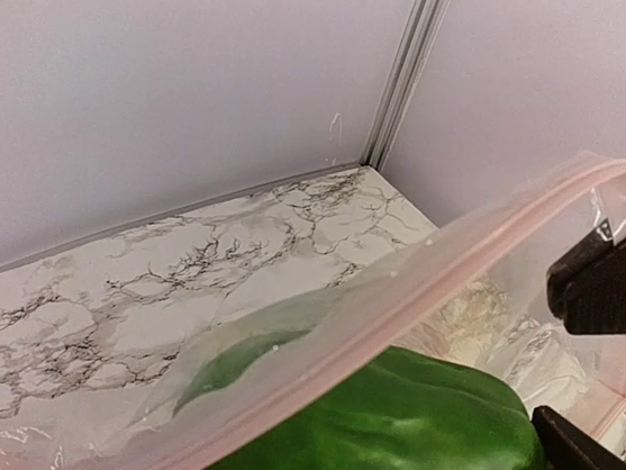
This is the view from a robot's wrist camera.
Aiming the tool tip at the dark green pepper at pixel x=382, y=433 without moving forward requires 0.2 centimeters to the right and 2.3 centimeters up.
